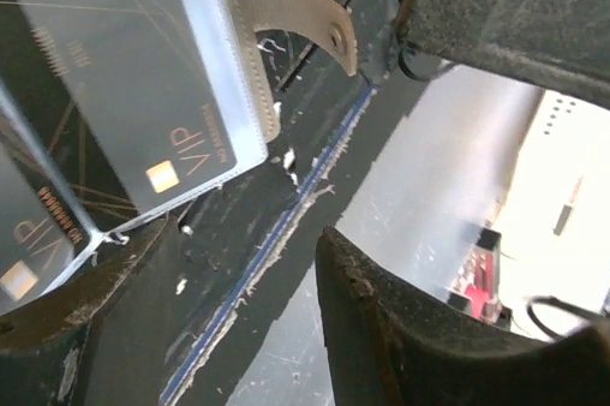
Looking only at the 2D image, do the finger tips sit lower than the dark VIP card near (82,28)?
yes
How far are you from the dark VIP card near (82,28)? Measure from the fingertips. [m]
0.073
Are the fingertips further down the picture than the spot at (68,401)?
no
